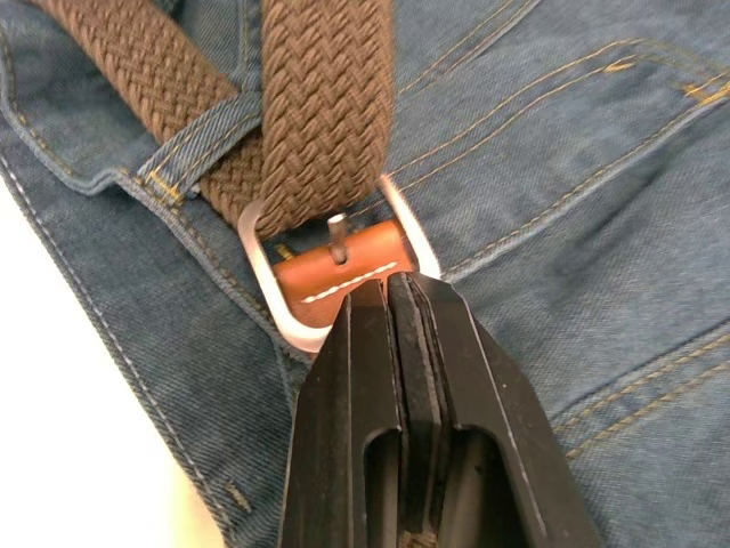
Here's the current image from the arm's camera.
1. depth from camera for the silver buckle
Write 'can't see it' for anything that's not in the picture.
101 millimetres
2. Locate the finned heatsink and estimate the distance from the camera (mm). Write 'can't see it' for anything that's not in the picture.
can't see it
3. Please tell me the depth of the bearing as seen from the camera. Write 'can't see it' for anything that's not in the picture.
can't see it
